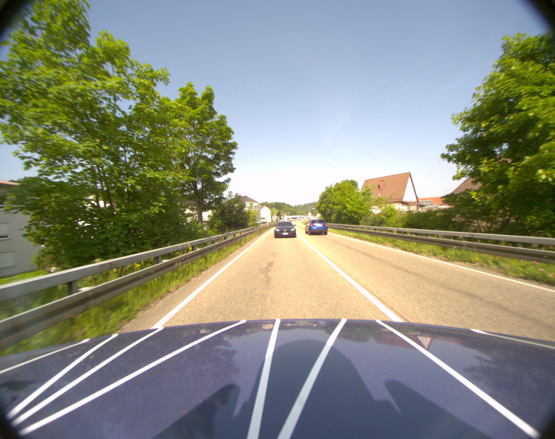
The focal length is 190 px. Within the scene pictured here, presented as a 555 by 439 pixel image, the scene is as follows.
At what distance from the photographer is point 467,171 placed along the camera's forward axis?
732cm

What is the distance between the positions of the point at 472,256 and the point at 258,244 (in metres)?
10.5

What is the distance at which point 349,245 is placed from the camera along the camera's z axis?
11842mm

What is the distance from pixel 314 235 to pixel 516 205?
11.6m

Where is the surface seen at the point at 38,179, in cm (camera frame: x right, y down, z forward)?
(-601, -105, 488)

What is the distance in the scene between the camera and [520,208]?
6.45m

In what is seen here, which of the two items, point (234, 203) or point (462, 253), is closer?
point (462, 253)

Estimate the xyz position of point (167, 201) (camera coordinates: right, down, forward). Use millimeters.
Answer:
(-5116, -939, 8960)

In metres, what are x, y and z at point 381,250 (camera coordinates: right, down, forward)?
(5.05, 1.42, 9.52)

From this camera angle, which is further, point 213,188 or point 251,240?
point 251,240

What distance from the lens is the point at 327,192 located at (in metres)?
30.7

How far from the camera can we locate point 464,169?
749 centimetres

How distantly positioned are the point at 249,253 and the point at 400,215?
10.7 metres

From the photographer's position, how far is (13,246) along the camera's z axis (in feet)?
60.9

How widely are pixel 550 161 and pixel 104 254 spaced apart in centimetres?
1220

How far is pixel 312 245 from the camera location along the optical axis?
11.9 m

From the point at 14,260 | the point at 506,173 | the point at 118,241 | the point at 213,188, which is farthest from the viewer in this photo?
the point at 14,260

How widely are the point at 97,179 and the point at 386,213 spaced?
16.4 m

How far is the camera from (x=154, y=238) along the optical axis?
7.37 m

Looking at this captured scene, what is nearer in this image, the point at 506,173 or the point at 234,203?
the point at 506,173

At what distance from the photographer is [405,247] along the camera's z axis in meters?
9.18

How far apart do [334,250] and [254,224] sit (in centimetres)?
1926

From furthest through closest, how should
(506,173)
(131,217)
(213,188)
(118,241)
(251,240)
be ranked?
1. (251,240)
2. (213,188)
3. (506,173)
4. (131,217)
5. (118,241)
